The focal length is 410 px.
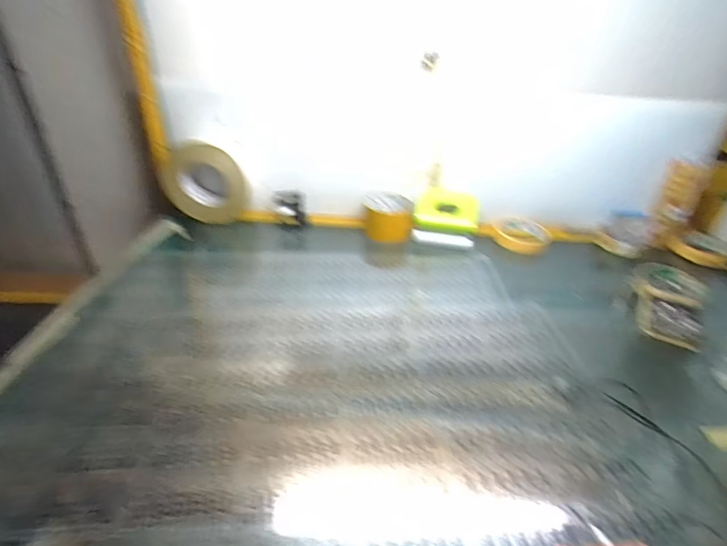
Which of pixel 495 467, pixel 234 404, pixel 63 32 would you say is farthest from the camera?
pixel 63 32

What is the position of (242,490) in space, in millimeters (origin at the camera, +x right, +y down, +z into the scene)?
(-99, 179, 336)

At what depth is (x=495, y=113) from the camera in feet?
3.107

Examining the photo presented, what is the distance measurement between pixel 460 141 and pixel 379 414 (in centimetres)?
81.3

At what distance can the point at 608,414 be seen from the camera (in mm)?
582

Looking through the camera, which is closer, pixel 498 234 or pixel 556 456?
pixel 556 456

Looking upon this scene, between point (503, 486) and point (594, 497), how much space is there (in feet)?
0.249

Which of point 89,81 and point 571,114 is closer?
point 89,81

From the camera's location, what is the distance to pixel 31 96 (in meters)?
0.760

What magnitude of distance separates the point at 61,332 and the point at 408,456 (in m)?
0.428

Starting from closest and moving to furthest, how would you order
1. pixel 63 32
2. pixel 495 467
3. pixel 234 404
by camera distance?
pixel 495 467
pixel 234 404
pixel 63 32

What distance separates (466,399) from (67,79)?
83.4cm

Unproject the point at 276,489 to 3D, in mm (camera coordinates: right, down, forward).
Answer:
(-72, 179, 338)

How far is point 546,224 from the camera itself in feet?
2.721

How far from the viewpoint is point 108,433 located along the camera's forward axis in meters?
0.377

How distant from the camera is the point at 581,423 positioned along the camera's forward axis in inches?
22.68

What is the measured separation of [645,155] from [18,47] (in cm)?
111.4

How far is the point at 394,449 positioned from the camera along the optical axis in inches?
14.70

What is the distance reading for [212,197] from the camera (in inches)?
28.08

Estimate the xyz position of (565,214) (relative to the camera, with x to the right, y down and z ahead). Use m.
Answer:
(0.417, -0.121, 0.841)

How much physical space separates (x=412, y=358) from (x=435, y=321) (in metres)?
0.077

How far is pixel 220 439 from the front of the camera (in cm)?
37.3

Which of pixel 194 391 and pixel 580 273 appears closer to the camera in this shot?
pixel 194 391
